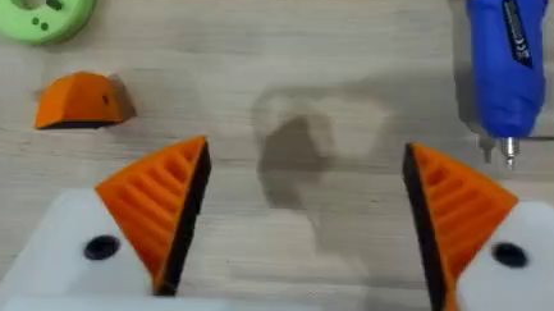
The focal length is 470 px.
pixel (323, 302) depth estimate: 382 millimetres
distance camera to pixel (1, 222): 407 millimetres
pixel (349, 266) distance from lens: 378 millimetres
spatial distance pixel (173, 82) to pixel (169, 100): 15 millimetres
